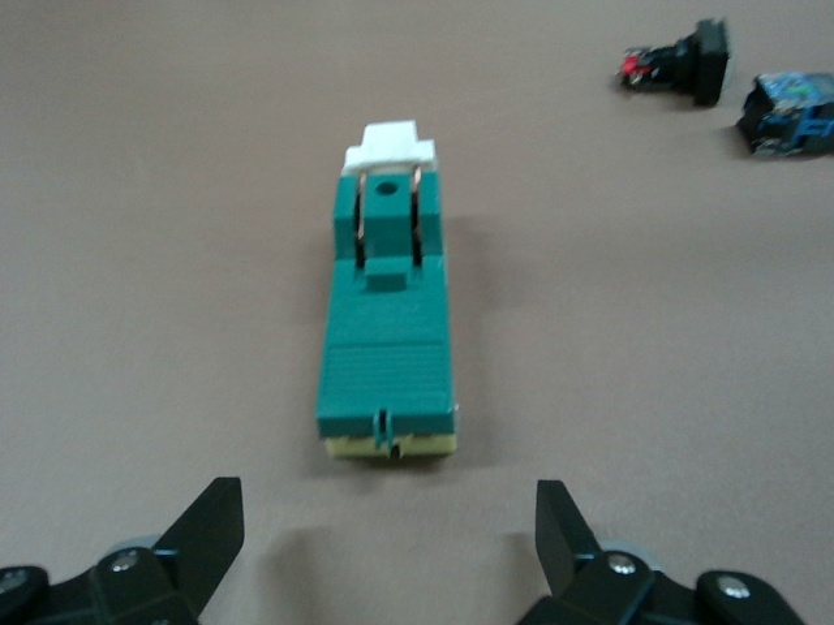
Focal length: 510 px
Give the along-axis distance from the fingertip plane to the switch near (387, 326). Answer in a sentence.
=> That'd be 1.7 cm.
What's the end-effector-frame vertical offset between the gripper's line and the switch near (387, 326)? Tell me briefly.
=> 5.8 cm up relative to the gripper axis.
